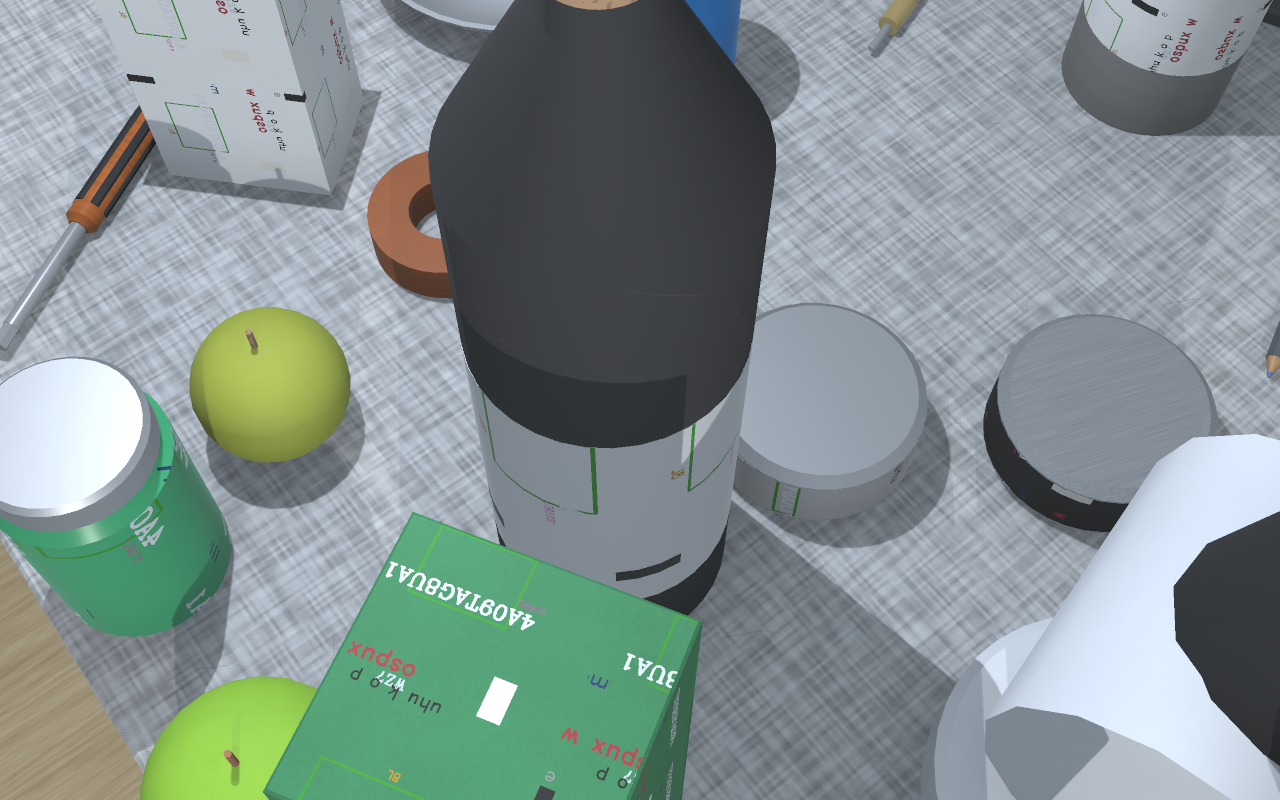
Which one is more in the foreground, the can at (827, 412) or the plug at (893, 20)?
the can
Which one is more in the foreground, the point at (1262, 115) or the point at (672, 591)?
the point at (672, 591)
Which one is more in the foreground, the point at (734, 505) or the jar at (106, 498)?
the jar at (106, 498)
Which one is more in the foreground, the point at (55, 312) or the point at (699, 473)?
the point at (699, 473)
What's the range from the camera to the point at (1027, 406), in centimeters?
approx. 55.2 cm
